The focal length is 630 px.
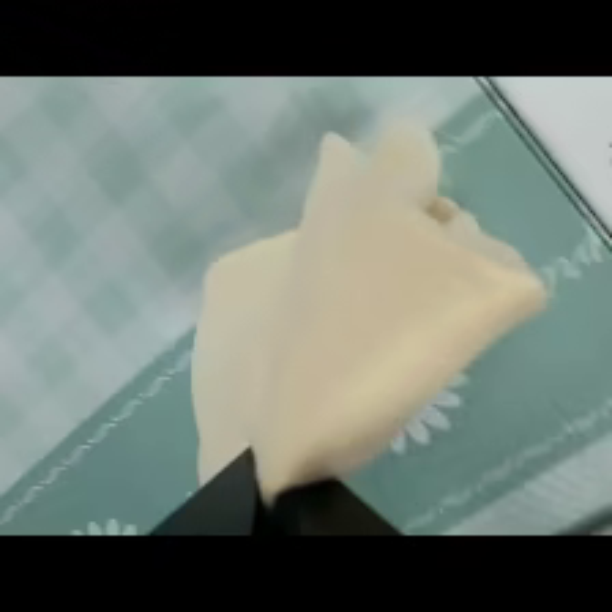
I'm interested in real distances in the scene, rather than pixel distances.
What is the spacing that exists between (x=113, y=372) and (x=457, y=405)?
0.978ft

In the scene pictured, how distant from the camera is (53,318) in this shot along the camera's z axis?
568mm

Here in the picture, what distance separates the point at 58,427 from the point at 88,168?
9.44 inches

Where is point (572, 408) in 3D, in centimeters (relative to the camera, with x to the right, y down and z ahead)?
(22.8, 5.1, 46.8)

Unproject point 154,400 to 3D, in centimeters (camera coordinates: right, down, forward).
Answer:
(-10.0, 5.4, 56.1)

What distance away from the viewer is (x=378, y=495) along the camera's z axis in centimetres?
52.3

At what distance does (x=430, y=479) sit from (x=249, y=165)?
29.1 cm

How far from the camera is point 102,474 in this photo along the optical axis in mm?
590

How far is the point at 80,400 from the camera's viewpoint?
0.579 m

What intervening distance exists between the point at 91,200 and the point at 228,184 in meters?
0.123

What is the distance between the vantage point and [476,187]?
1.494ft

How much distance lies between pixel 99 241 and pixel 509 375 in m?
0.353

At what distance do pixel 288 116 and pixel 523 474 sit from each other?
0.331 m

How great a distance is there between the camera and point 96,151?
524 millimetres

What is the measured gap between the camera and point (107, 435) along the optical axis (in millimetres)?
580

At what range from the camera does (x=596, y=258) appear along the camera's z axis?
0.444 metres

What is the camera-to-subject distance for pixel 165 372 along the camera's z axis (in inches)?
21.75

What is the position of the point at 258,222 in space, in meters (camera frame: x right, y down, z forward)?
(-0.006, -0.095, 0.504)
